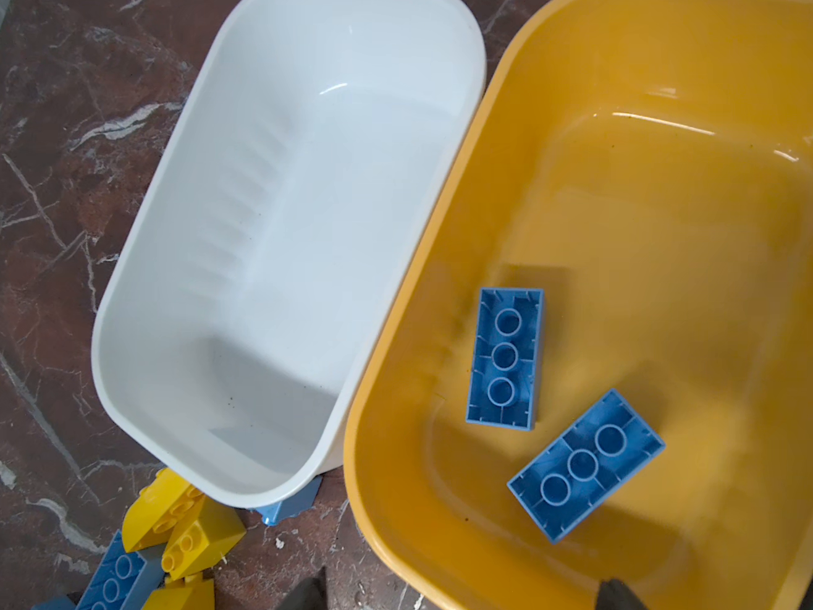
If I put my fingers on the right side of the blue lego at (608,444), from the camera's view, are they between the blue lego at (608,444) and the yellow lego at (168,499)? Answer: no
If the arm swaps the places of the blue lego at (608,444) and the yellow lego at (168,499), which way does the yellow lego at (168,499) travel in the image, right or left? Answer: right
